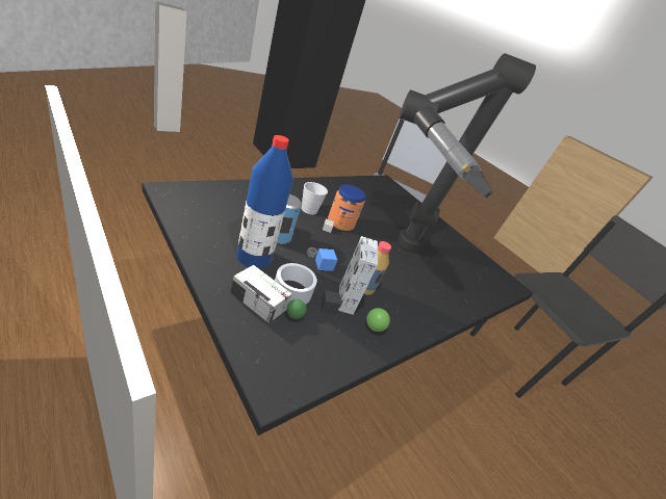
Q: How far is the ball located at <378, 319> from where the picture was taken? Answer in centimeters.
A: 78.6 centimetres
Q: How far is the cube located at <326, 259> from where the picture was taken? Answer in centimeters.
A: 90.7 centimetres
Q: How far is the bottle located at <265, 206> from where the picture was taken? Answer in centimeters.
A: 75.8 centimetres
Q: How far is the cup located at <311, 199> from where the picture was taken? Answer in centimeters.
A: 108.8 centimetres
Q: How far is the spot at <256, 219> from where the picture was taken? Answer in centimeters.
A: 78.0 centimetres
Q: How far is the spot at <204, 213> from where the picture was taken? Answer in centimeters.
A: 96.8 centimetres
